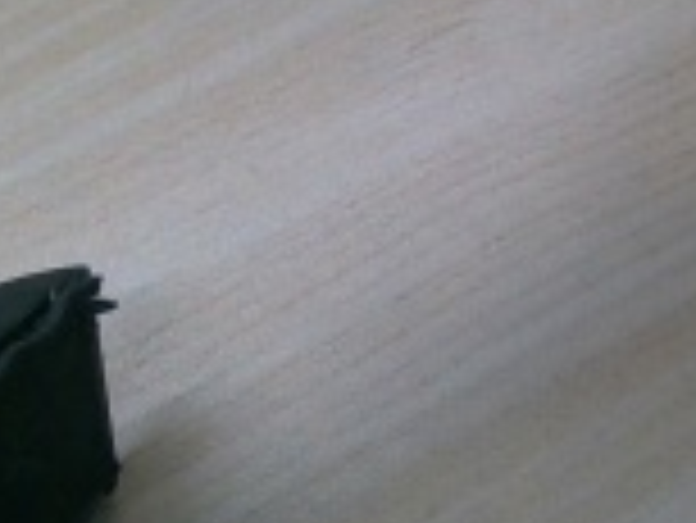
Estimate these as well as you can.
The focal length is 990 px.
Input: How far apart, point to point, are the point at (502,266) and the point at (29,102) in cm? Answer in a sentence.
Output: That's roughly 6.2 cm.
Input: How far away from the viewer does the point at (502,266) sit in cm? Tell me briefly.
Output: Close to 11.0 cm.
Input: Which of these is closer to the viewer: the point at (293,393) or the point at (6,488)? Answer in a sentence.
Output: I'd say the point at (6,488).
